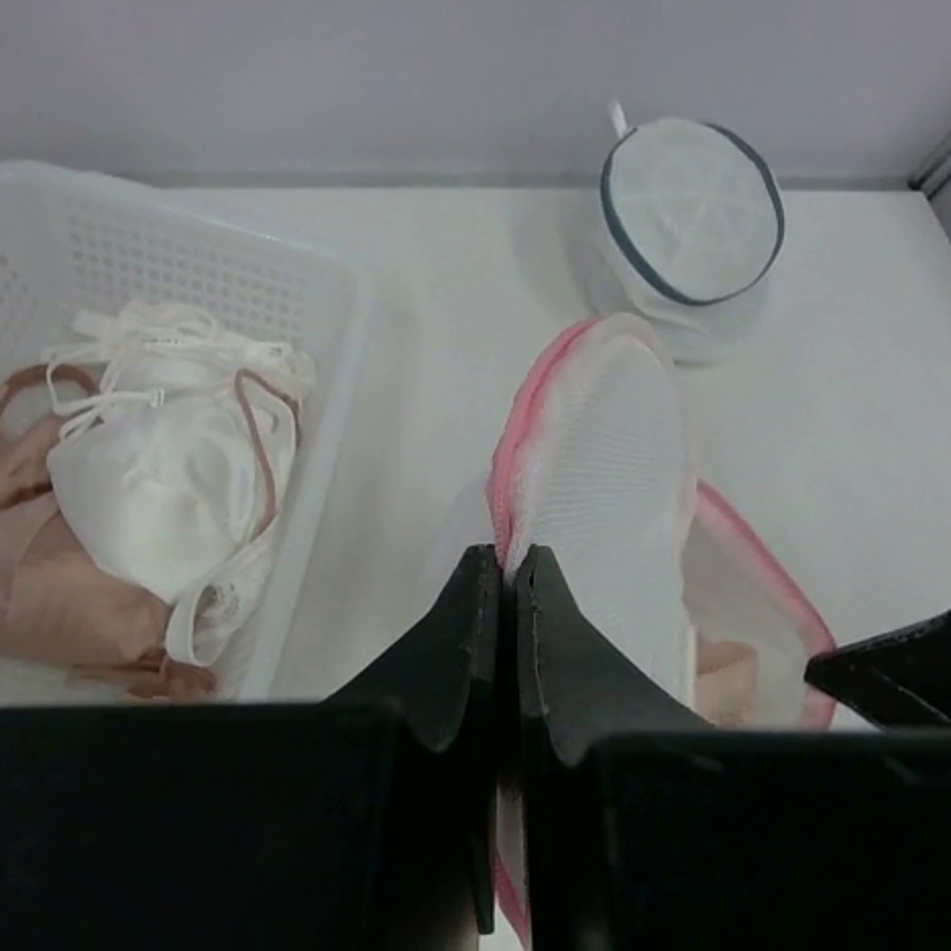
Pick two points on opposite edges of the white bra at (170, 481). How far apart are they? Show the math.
Actual span ≈ 13.8 cm
Endpoints: (48, 455), (277, 504)
Apparent span = √((277 - 48)² + (504 - 455)²) = 234 px
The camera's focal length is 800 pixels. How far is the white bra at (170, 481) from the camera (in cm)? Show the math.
Distance = focal length × actual span / apparent span = 800 × 13.8 / 234 = 47.2 cm
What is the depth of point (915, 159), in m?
0.896
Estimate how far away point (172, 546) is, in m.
0.442
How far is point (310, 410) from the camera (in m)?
0.566
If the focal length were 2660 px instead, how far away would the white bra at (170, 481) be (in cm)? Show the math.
Distance = focal length × actual span / apparent span = 2660 × 13.8 / 234 = 156.9 cm
